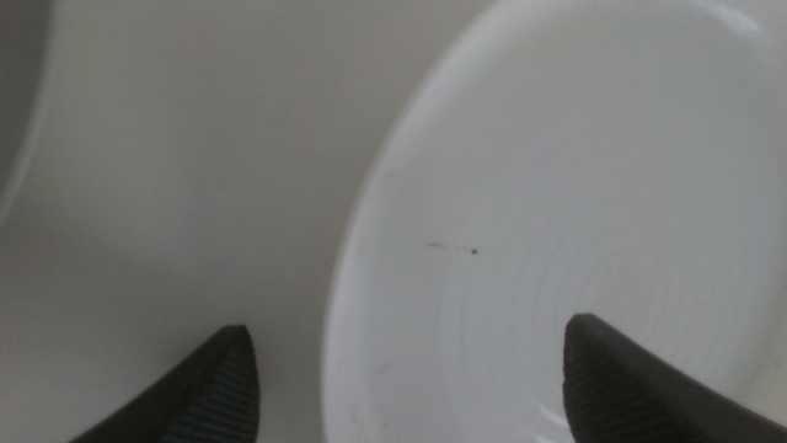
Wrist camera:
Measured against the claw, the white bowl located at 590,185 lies right.
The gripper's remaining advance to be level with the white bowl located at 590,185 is 41 mm.
